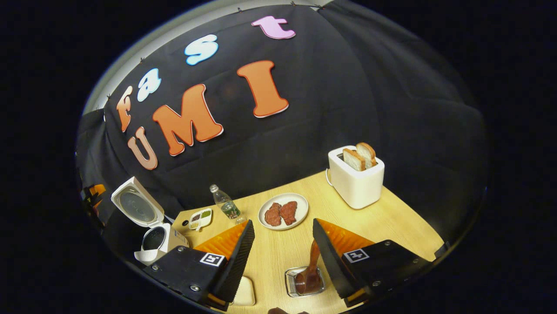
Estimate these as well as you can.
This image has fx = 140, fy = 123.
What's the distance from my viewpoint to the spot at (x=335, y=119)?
Depth: 24.3 inches.
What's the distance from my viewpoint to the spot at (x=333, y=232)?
Depth: 4.2 inches.
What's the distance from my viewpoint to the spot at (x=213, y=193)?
Depth: 17.4 inches.
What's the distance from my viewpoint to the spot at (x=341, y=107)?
Depth: 23.3 inches.
